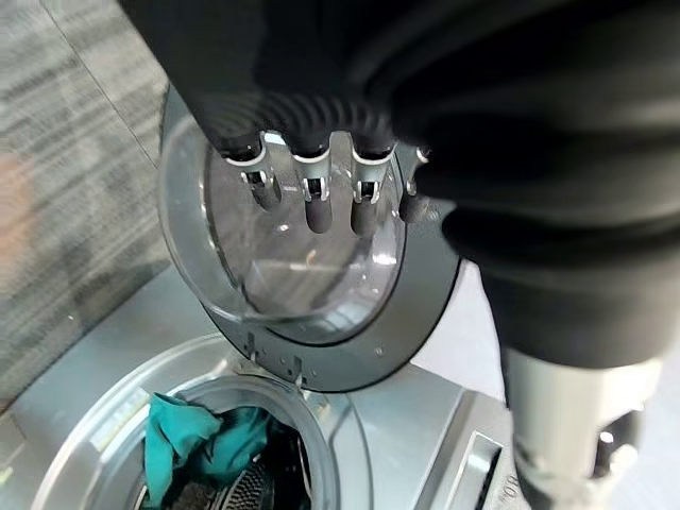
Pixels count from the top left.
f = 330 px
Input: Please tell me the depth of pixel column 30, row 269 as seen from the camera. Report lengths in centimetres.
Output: 49.3 cm
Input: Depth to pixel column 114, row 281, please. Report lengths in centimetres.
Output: 59.1 cm
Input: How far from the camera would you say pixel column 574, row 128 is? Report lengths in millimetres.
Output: 44 mm
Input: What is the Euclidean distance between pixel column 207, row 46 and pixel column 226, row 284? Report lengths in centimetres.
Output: 39.1 cm
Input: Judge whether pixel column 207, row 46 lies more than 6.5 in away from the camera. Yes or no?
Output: no
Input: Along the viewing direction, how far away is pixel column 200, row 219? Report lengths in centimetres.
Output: 41.7 cm
